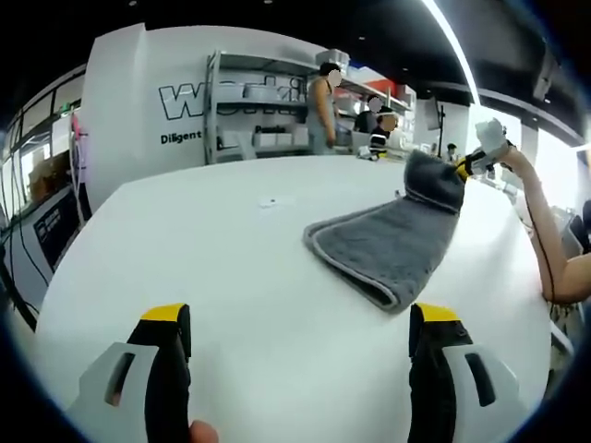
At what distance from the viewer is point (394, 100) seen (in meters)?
3.11

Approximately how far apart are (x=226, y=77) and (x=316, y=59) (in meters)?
1.44

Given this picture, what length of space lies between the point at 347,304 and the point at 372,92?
387.3 cm

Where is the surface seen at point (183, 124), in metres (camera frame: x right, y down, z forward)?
(-1.419, -1.203, 1.884)

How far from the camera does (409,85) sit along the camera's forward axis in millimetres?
3682

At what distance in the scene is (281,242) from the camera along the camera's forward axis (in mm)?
267

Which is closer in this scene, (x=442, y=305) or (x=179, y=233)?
(x=442, y=305)

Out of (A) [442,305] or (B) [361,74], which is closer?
(A) [442,305]

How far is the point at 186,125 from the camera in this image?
6.267 feet

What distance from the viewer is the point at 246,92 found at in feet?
6.51

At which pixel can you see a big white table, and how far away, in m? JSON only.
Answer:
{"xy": [231, 268], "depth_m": 0.211}

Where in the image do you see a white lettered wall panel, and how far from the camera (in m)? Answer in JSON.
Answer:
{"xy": [175, 101], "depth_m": 1.698}

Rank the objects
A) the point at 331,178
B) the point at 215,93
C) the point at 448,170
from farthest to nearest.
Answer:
the point at 215,93 → the point at 331,178 → the point at 448,170

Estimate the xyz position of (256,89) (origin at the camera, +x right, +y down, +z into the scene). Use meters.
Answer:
(-0.520, -1.612, 1.961)

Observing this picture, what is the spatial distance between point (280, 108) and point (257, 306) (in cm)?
296.9

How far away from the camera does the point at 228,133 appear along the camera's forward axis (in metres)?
2.07

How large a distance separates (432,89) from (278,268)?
6075 millimetres

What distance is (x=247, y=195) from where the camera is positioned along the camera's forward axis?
1.456 ft

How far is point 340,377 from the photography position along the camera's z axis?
105 millimetres
